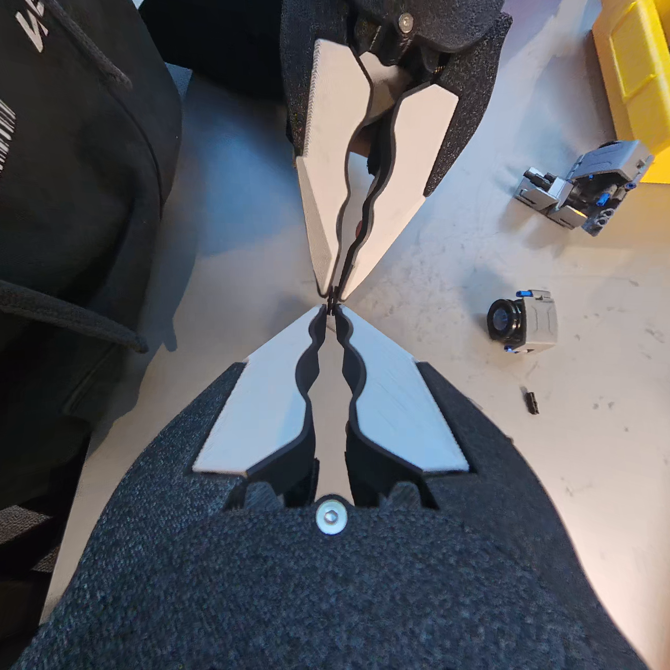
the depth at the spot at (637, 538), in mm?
199
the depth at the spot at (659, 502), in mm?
205
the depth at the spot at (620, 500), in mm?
203
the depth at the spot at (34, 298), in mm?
123
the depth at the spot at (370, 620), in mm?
40
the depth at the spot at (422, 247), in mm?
232
